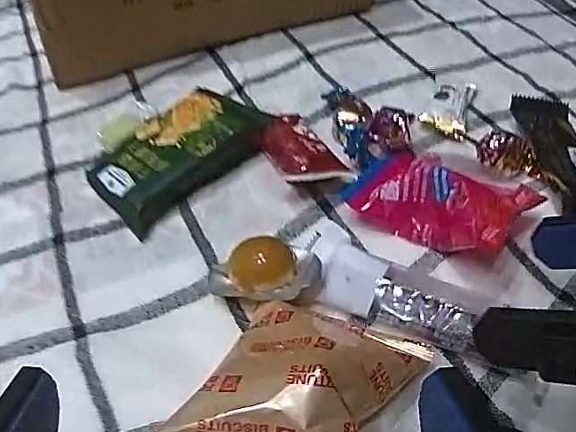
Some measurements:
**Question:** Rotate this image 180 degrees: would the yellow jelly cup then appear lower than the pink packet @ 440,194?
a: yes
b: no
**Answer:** b

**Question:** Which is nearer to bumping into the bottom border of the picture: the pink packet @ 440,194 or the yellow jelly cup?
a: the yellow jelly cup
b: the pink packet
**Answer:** a

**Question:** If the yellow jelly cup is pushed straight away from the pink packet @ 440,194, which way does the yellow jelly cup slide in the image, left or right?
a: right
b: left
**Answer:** b

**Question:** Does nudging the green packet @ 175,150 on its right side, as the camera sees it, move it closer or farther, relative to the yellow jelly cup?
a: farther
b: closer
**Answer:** a

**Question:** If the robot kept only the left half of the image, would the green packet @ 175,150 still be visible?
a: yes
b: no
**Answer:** a

